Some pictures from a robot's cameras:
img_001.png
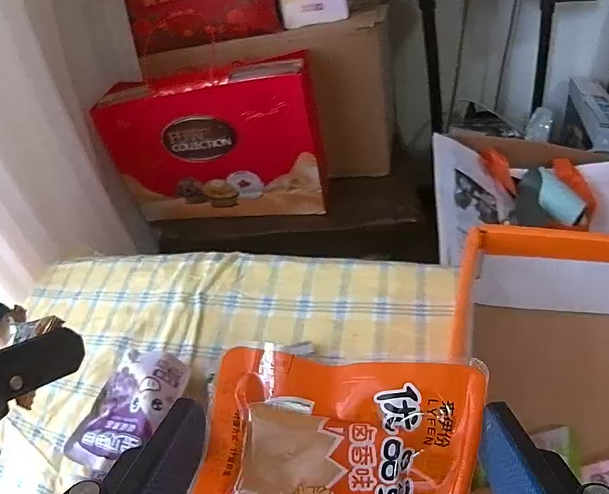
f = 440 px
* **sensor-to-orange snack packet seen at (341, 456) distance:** 10.0 cm
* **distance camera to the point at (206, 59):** 58.6 cm
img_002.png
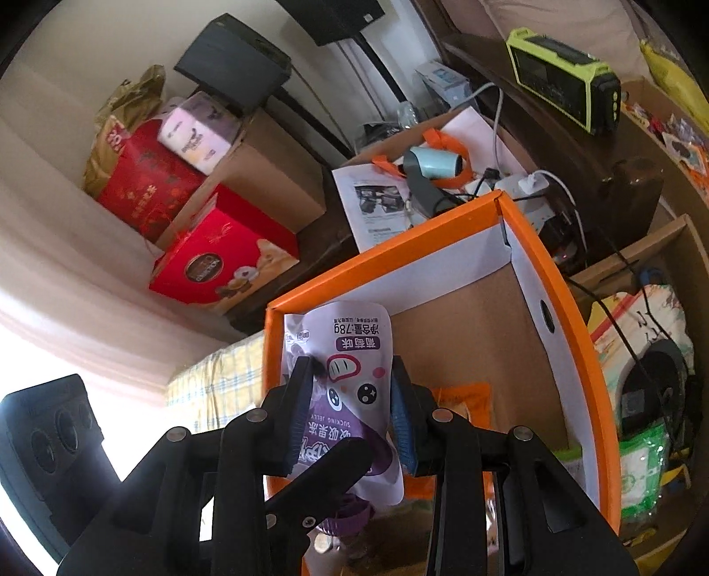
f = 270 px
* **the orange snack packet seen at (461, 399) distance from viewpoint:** 15.6 cm
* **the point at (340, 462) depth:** 8.7 cm
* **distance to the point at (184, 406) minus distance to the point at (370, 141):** -31.4 cm
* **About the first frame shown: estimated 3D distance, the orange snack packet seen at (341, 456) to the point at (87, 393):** 28.1 cm
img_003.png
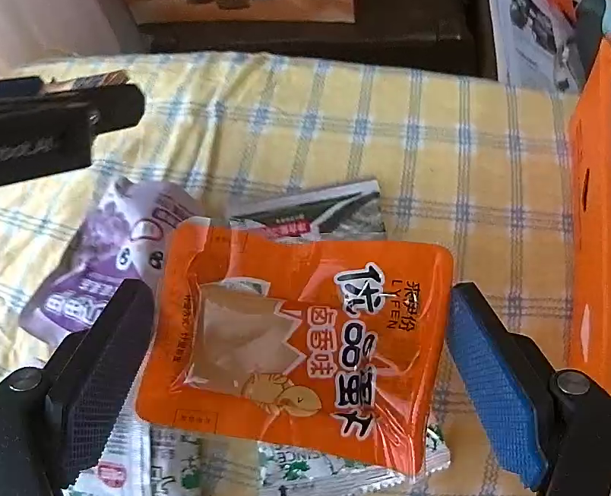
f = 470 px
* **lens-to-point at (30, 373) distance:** 7.4 cm
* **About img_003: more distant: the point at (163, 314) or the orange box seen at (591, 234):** the orange box seen at (591, 234)
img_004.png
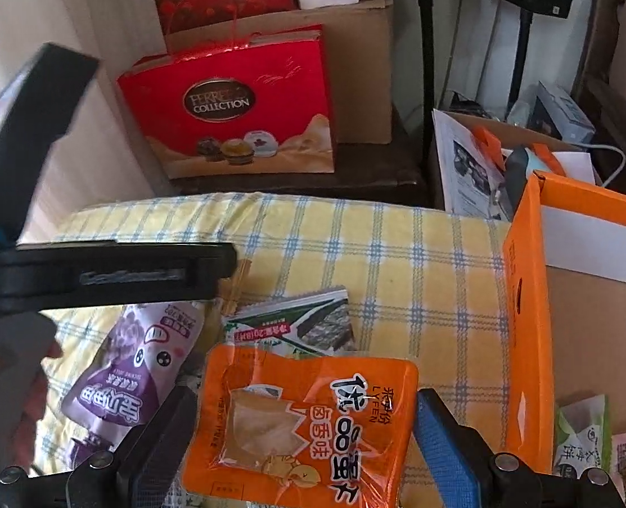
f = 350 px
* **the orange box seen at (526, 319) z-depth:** 13.9 cm
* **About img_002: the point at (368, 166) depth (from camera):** 52.9 cm
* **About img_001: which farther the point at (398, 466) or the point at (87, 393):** the point at (87, 393)
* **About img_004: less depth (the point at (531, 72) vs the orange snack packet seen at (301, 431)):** the orange snack packet seen at (301, 431)
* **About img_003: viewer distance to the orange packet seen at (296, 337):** 11.2 cm
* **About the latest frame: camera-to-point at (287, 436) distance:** 9.9 cm
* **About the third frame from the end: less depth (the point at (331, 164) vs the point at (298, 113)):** the point at (298, 113)
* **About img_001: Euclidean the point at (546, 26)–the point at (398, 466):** 86.8 cm
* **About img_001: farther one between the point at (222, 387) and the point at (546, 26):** the point at (546, 26)
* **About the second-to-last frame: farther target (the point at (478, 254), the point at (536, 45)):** the point at (536, 45)
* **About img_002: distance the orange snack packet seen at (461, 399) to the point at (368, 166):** 50.4 cm
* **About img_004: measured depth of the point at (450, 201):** 43.3 cm
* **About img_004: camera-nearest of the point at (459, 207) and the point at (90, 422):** the point at (90, 422)
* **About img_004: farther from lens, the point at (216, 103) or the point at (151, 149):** the point at (151, 149)
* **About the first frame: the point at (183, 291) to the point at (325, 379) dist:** 26.4 cm
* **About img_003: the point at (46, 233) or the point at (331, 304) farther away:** the point at (46, 233)
